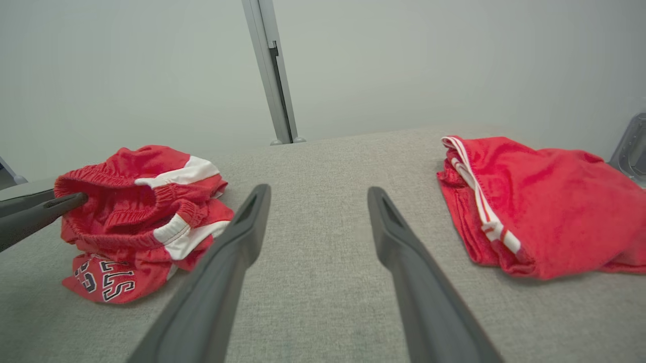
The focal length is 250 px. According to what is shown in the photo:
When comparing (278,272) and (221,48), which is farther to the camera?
(221,48)

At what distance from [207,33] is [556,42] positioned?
817mm

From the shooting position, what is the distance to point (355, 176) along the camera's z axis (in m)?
0.306

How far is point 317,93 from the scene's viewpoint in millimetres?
643

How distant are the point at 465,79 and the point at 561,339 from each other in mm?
612

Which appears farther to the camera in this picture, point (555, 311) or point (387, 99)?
point (387, 99)

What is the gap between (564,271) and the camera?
162 millimetres

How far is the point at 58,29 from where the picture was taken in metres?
0.560

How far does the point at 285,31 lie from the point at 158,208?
52.3 centimetres

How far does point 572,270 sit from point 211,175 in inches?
12.05

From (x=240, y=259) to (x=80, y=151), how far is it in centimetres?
101.2

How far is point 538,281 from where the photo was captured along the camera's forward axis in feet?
0.572

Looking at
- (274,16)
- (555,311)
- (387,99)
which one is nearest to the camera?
(555,311)

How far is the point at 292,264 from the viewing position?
20.9 centimetres

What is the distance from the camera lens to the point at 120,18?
550 mm

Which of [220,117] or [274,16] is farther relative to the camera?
[220,117]

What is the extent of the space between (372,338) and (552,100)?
2.600 ft

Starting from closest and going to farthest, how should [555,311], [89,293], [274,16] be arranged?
1. [555,311]
2. [89,293]
3. [274,16]

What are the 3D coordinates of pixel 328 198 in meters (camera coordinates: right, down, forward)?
(0.008, 0.022, 0.273)

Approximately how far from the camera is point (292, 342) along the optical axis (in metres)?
0.162

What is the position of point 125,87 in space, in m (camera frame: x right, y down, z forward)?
(-0.523, -0.243, 0.640)

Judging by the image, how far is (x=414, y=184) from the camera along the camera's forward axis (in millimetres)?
279

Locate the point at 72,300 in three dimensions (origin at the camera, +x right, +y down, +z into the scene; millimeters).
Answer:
(-220, 108, 205)
